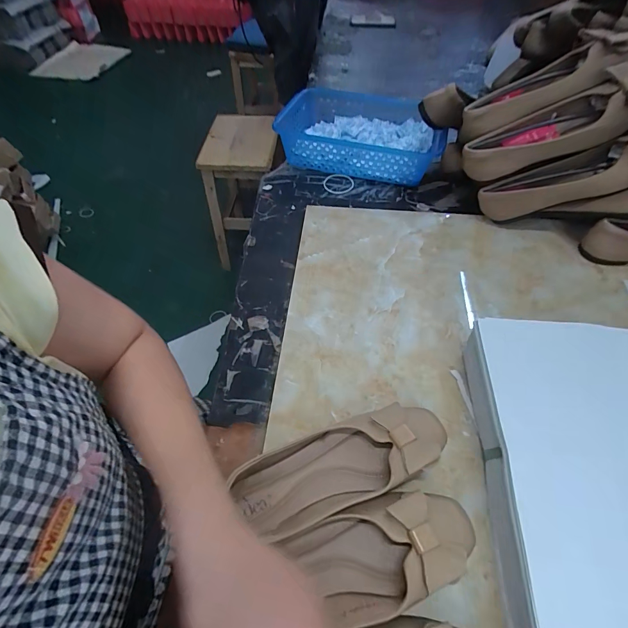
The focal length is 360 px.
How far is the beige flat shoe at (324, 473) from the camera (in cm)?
38.1
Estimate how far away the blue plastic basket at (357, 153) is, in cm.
75.4
